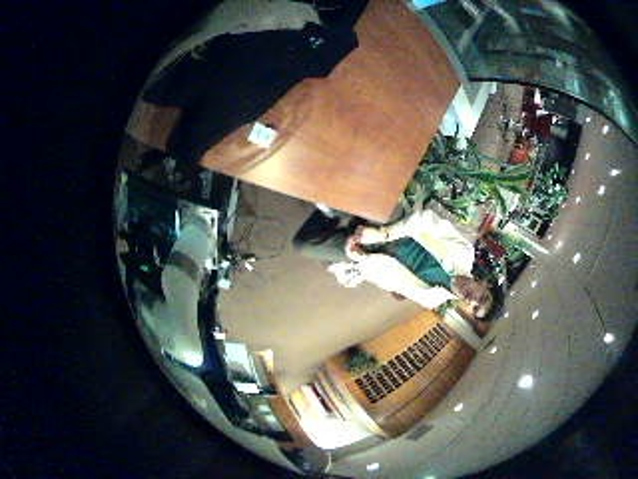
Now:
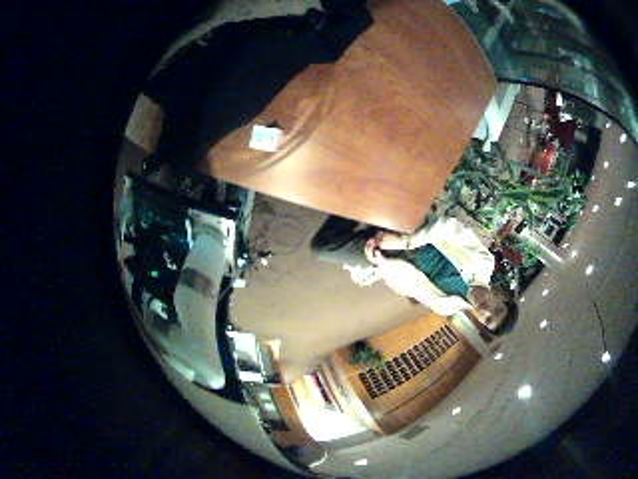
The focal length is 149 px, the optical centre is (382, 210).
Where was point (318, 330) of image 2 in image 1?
[309, 337]
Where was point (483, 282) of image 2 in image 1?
[464, 271]
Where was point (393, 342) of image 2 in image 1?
[387, 345]
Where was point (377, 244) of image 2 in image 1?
[358, 240]
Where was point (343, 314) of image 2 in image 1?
[333, 319]
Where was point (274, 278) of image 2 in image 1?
[258, 284]
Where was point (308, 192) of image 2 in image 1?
[293, 183]
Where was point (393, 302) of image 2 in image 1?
[380, 302]
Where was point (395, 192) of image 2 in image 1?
[370, 183]
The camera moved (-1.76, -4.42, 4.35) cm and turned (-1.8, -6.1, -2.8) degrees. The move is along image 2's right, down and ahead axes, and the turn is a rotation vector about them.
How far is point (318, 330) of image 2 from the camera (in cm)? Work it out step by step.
Match in image 1: (309, 337)
Lens distortion: too large to triangulate
Depth by eye ≈ 200.6 cm
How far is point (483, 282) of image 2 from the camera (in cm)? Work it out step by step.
Match in image 1: (464, 271)
Lens distortion: too large to triangulate
Depth by eye ≈ 64.5 cm
